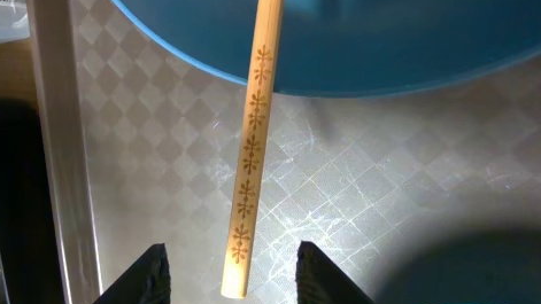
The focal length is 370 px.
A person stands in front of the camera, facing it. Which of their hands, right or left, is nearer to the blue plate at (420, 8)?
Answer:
left
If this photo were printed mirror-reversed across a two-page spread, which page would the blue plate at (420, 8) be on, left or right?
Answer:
left
